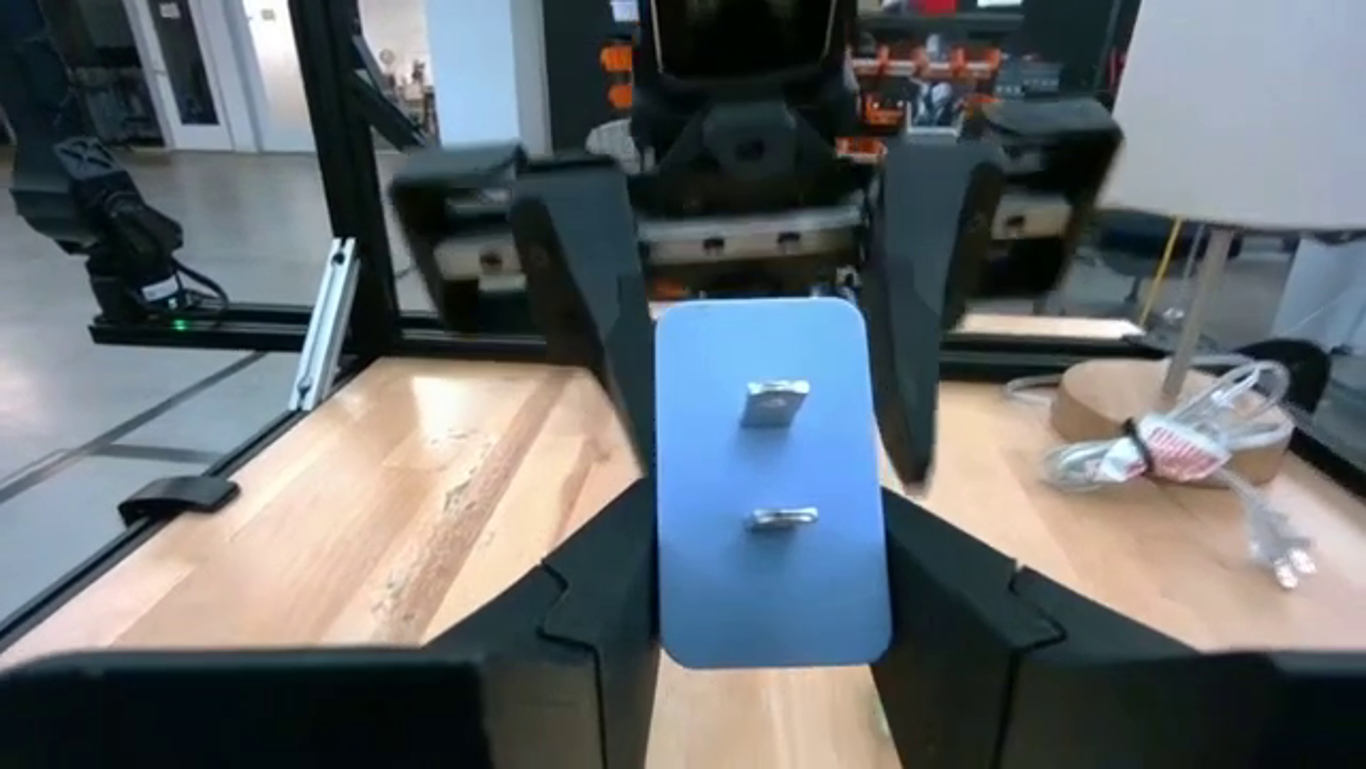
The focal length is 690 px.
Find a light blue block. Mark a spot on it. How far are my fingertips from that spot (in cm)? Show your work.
Where the fingertips would meet: pixel (753, 505), depth ~ 10.9 cm
Light blue block: pixel (775, 601), depth ~ 8.4 cm
Ahead = object depth - fingertip depth = 8.4 - 10.9 = -2.5 cm
Right of the fingertips ~ 0.0 cm
Down from the fingertips ~ 0.7 cm
Total distance = sqrt(ahead**2 + right**2 + down**2) = sqrt((-2.5)**2 + 0.0**2 + 0.7**2) = 2.6 cm
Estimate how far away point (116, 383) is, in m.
2.548
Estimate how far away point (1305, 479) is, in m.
0.460
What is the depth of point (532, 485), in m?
0.448
